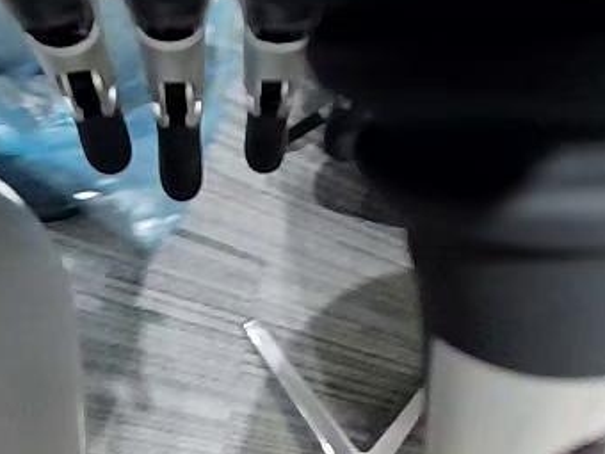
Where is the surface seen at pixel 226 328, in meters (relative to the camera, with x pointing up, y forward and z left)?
(-0.129, 0.673, 0.097)

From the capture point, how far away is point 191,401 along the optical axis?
63.2cm

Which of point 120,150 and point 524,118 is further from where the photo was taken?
point 120,150

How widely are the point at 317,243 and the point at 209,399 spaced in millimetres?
266

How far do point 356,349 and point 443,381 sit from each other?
2.312ft

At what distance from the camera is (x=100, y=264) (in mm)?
606

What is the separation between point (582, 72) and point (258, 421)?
0.677 meters

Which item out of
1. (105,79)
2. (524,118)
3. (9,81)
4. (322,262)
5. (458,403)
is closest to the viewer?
(524,118)

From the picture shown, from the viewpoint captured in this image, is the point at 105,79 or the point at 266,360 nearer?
the point at 105,79

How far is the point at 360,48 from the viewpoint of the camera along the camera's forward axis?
2.25 inches

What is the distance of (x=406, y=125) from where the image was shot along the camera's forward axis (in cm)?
5.9

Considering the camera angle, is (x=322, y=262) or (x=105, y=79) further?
(x=322, y=262)

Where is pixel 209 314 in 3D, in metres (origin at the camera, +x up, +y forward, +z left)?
(-0.110, 0.665, 0.118)

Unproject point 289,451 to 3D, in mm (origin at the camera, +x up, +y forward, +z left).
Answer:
(-291, 681, 17)

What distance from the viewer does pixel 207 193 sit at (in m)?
0.698

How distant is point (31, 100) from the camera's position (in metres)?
0.564

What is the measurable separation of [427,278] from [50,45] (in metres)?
0.103

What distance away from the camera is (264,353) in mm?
672

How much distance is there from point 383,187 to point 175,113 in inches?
4.13

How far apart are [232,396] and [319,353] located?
0.457 ft

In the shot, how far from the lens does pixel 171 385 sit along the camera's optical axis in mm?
623

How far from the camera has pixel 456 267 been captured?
65mm

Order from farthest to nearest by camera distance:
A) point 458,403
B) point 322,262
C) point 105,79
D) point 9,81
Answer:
point 322,262, point 9,81, point 105,79, point 458,403
